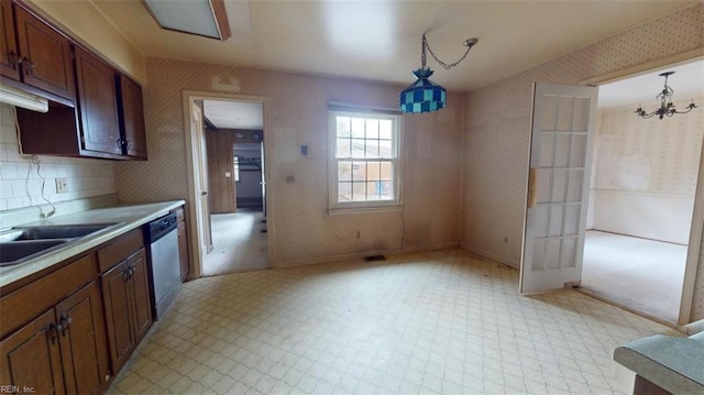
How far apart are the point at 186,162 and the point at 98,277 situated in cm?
178

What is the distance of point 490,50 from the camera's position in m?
2.61

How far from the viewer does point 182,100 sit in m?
2.85

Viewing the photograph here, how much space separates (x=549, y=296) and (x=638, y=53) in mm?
2207

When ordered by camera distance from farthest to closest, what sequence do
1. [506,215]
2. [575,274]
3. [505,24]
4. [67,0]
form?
[506,215] → [575,274] → [505,24] → [67,0]

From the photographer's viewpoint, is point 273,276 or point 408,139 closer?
point 273,276

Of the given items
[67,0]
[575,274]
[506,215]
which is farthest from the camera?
[506,215]

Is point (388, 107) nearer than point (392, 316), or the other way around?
point (392, 316)

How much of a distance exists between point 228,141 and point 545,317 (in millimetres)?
7790

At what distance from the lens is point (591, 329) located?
6.72 ft

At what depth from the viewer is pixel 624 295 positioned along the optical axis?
256cm

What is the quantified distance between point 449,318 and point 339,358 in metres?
1.01

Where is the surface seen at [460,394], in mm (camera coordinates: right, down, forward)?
(602, 1094, 1487)

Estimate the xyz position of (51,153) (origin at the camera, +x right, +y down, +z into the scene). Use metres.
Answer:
(-1.94, -0.28, 1.73)

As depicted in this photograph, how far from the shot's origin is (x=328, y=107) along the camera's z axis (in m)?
3.37

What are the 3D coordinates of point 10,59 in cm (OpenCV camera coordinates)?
(-163, -65, 127)

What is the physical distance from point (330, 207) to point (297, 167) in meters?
0.66

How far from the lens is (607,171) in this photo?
5.20m

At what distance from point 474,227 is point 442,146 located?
128cm

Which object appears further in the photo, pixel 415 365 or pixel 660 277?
pixel 660 277

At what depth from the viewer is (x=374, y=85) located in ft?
11.6

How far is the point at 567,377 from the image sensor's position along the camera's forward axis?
1.59 meters

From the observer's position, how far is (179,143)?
2.89m
